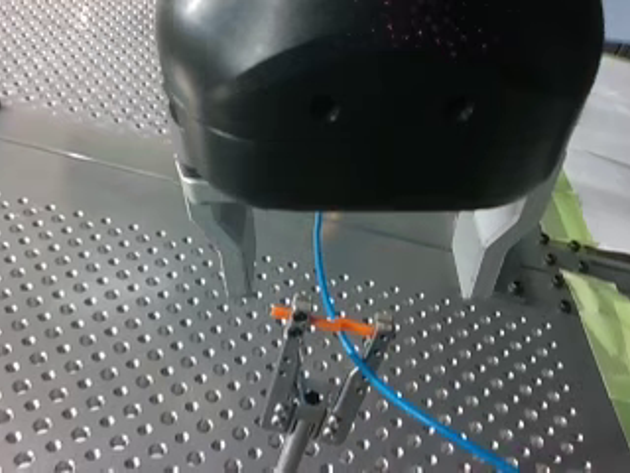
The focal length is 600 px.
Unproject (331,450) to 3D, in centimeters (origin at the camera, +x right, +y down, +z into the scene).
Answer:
(0.9, 11.9, 33.0)

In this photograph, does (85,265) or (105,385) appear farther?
(85,265)

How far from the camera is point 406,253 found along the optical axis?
48.9cm

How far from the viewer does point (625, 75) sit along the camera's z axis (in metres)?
1.03

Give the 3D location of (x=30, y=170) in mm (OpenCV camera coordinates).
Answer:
(-218, -51, 463)

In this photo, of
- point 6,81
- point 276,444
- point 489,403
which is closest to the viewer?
point 276,444

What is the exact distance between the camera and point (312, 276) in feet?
1.44

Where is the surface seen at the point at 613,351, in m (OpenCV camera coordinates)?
(0.224, 0.087, 0.449)

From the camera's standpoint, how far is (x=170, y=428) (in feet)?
1.05

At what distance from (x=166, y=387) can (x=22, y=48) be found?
0.44 m

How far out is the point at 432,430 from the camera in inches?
14.02

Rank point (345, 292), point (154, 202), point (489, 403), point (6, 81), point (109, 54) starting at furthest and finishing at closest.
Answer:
1. point (109, 54)
2. point (6, 81)
3. point (154, 202)
4. point (345, 292)
5. point (489, 403)

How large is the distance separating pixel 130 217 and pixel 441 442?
0.27 m

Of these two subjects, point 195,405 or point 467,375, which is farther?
point 467,375

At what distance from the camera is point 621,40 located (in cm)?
112.1

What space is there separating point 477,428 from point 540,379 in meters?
0.07

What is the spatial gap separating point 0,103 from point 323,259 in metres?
0.31

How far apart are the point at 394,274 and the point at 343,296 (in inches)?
2.03

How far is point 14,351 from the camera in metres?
0.34

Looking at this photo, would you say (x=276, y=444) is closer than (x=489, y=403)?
Yes

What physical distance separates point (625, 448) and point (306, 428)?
0.888 feet

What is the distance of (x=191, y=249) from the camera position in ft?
1.42

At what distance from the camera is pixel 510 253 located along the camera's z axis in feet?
1.70
